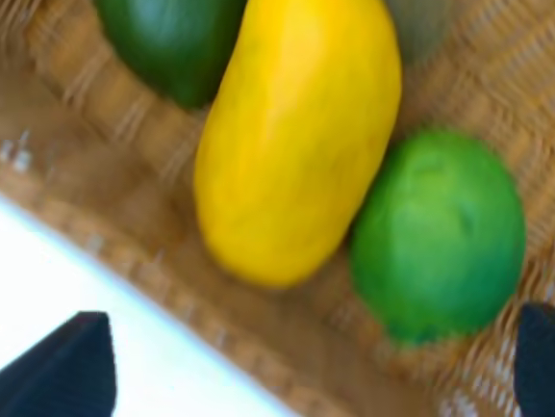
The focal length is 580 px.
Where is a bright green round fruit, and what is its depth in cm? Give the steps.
Location: (441, 234)
Endpoints: (393, 339), (488, 149)
Span in pixels = sqrt((488 - 393)^2 + (339 - 149)^2) = 212 px
Real span: about 8.1 cm
Depth = focal length * real span / span in pixels = 580 * 8.1 / 212 = 22.2 cm
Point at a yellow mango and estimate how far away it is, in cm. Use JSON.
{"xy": [297, 118], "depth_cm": 18.4}
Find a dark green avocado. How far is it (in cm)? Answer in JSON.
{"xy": [173, 17], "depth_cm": 19.4}
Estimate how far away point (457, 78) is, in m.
0.26
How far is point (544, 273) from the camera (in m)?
0.27
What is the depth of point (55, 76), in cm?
23.6
